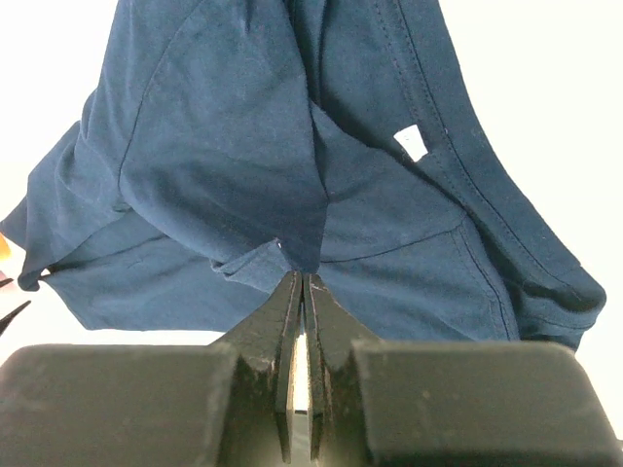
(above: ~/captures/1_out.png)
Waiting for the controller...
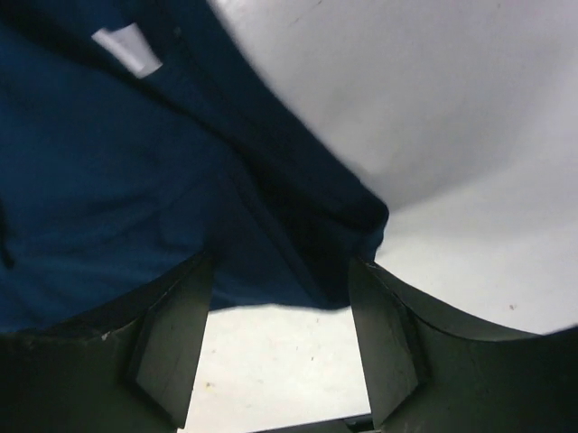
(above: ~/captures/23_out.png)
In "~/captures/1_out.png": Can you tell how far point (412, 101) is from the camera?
Close to 151 mm.
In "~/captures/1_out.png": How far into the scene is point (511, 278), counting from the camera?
It's about 171 mm away.
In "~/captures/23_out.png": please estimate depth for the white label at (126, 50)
The depth is 106 mm.
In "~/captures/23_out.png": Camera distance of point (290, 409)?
Estimated at 308 mm.
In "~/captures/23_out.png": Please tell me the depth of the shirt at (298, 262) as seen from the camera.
That's 153 mm.
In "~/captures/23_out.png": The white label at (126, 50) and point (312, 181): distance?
roughly 76 mm
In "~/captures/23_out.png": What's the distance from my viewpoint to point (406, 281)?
It's 181 mm away.
